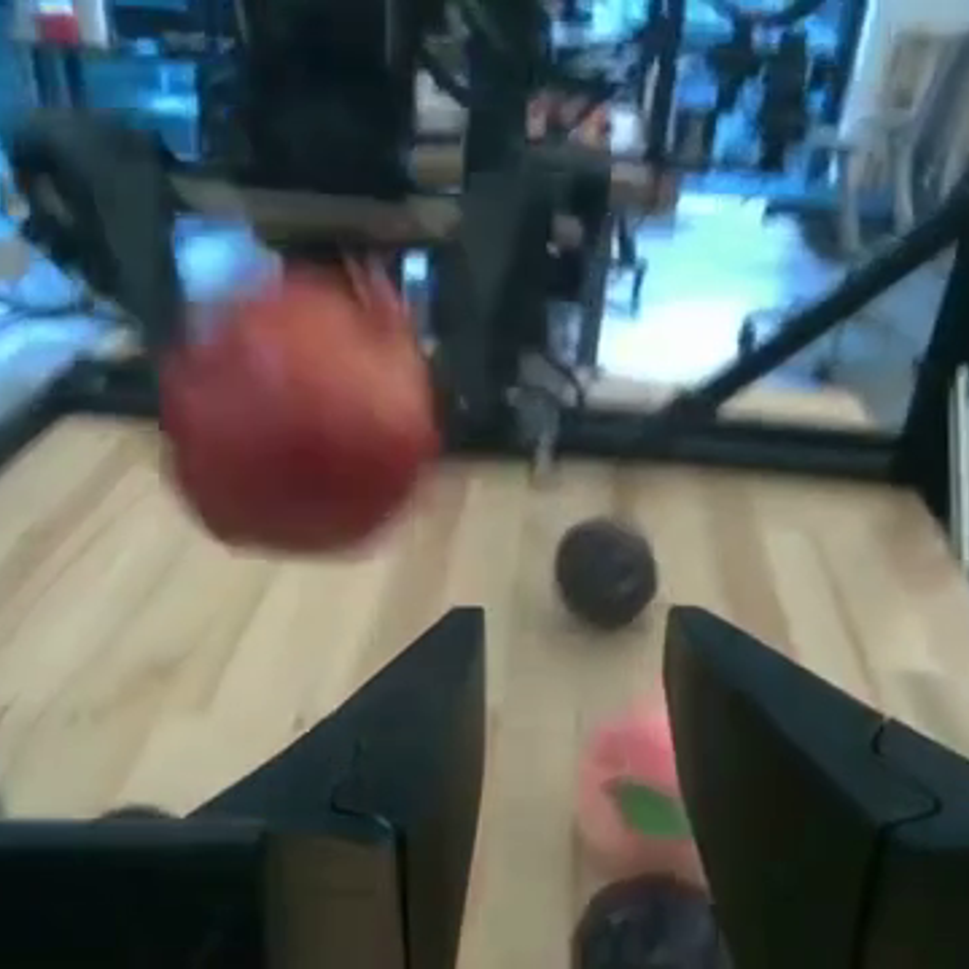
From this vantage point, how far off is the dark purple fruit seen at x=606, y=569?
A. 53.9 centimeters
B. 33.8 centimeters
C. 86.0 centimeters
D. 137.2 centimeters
A.
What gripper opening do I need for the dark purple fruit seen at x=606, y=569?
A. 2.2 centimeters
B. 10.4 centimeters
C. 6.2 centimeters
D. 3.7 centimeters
C.
